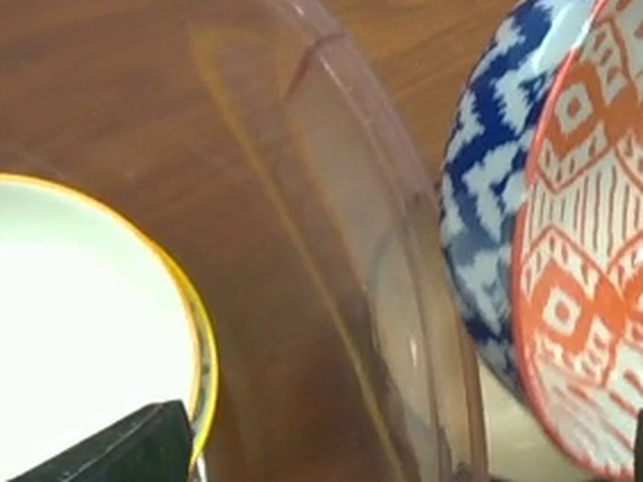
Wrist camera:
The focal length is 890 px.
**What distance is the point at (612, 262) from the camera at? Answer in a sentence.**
Measured from the camera, the point at (612, 262) is 20.3 centimetres away.

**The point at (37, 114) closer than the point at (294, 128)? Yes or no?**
No.

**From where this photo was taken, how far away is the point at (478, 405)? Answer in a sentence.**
Relative to the camera, the point at (478, 405) sits at a depth of 20.4 centimetres.

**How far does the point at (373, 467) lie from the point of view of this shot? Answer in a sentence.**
In this image, the depth of the point at (373, 467) is roughly 35.4 centimetres.

